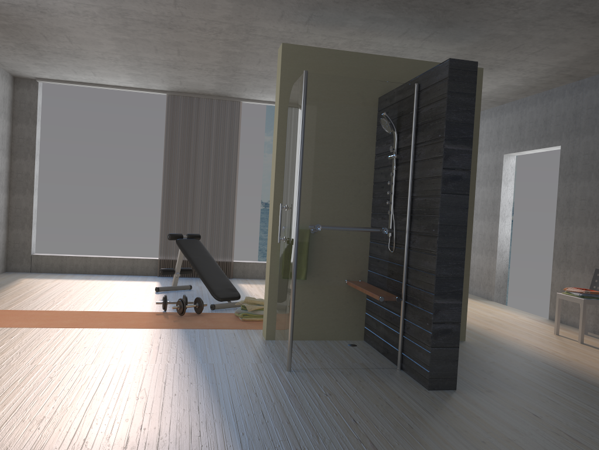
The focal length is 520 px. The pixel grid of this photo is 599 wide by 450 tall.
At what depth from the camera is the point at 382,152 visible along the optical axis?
368 centimetres

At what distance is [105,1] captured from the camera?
14.2 ft

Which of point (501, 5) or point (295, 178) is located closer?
point (295, 178)

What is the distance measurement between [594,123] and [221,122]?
496cm

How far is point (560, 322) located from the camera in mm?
5966

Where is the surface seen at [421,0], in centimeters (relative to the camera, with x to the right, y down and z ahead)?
(93, -171, 395)

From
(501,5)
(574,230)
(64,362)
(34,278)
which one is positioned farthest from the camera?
(34,278)

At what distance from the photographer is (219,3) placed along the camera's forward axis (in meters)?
4.23

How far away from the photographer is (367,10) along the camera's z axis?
4210 mm

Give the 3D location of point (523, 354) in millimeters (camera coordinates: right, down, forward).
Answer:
(1926, 1107, 4454)

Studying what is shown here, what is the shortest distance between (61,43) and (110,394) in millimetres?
4169

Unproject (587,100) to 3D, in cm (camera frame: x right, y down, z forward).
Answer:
(318, -137, 574)

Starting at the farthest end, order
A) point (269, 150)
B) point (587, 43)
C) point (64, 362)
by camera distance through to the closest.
point (269, 150) > point (587, 43) > point (64, 362)

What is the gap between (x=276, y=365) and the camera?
3734mm

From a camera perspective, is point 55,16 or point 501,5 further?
point 55,16

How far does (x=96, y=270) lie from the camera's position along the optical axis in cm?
768

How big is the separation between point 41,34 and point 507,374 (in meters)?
5.39

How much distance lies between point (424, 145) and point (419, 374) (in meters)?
1.57

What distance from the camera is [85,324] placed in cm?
461

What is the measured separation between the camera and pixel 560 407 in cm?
320

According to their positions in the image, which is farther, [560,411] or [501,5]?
[501,5]

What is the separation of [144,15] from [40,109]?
12.5ft

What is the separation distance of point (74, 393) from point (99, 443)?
2.29 feet
